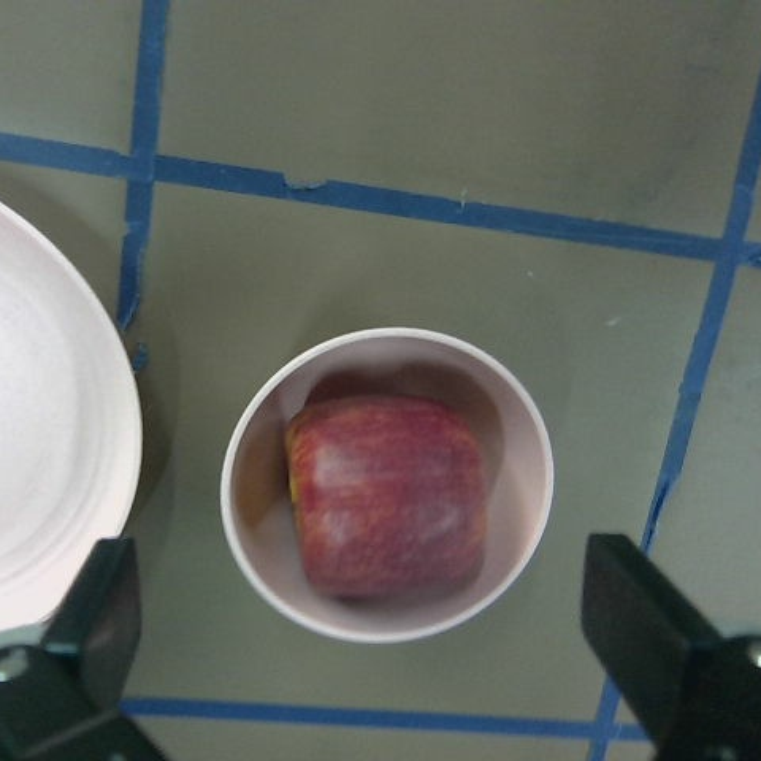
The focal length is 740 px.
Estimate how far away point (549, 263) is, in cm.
30.1
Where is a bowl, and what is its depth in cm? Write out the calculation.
Position in the image: (378, 360)
Edges: (221, 485), (552, 485)
Apparent span = 552 − 221 = 331 px
Real span ≈ 11.7 cm
Depth = focal length × real span ÷ apparent span = 740 × 11.7 ÷ 331 = 26.2 cm
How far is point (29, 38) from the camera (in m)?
0.263
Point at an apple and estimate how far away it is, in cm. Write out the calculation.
Position in the image: (384, 468)
Edges: (377, 395), (399, 592)
Apparent span = √((399 − 377)² + (592 − 395)²) = 198 px
Real span ≈ 6.8 cm
Depth = focal length × real span ÷ apparent span = 740 × 6.8 ÷ 198 = 25.4 cm
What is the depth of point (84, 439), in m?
0.291
